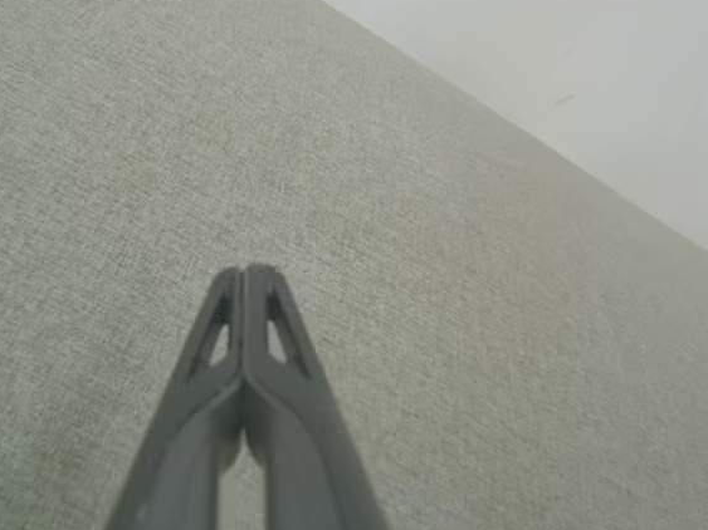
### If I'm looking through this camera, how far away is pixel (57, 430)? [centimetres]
approx. 14 cm

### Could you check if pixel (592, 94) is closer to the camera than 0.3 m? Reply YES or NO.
NO

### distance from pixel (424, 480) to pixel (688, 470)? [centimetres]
approx. 15 cm

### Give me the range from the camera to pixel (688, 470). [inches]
approx. 11 in

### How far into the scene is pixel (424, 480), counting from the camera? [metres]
approx. 0.20 m

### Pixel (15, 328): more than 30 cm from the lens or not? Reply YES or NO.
NO

